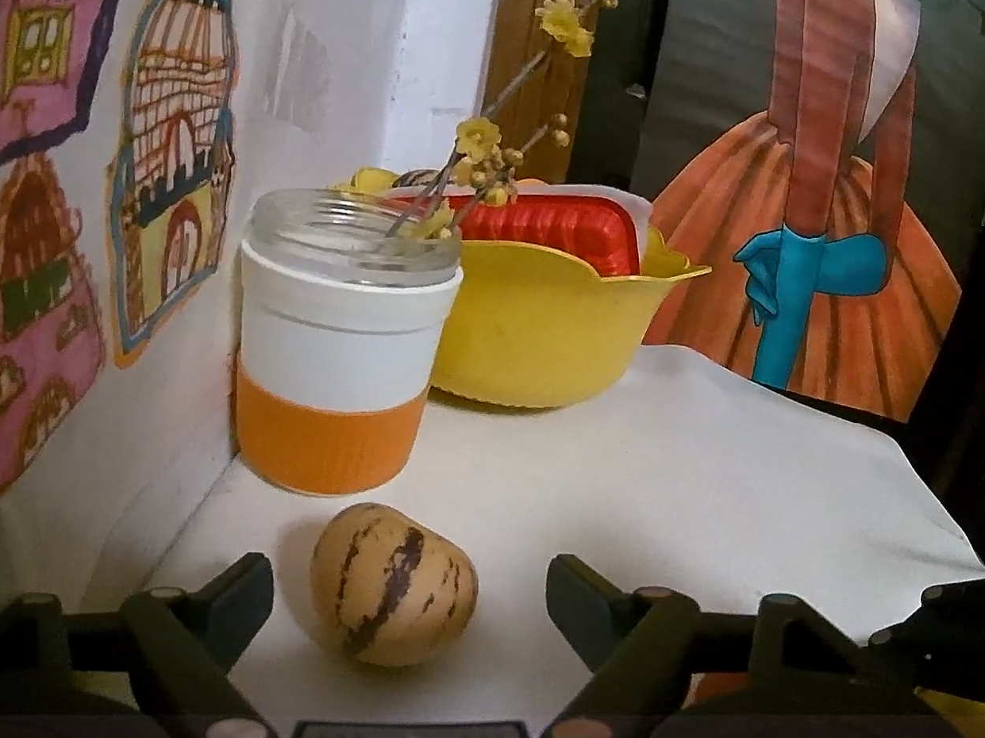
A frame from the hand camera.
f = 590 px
(1) farther from camera: the red box at column 548, row 228 or the house drawings at column 8, row 133?
Solution: red box
(2) Could you figure out which of the yellow bowl at column 548, row 332 and the striped fruit at column 394, row 586 is farther away?
Solution: yellow bowl
(3) width check, the jar at column 343, row 340 vs 11 centimetres: is it wider
Yes or no?
Solution: no
(4) So which is further, the white table cloth at column 682, row 459 or the jar at column 343, row 340?
Solution: white table cloth
(5) is the striped fruit at column 394, row 586 thinner than 2 centimetres across
Yes or no?
Solution: no
(6) Along its longest axis, how long is the jar at column 343, row 340, in centimeters?
Solution: 12.1
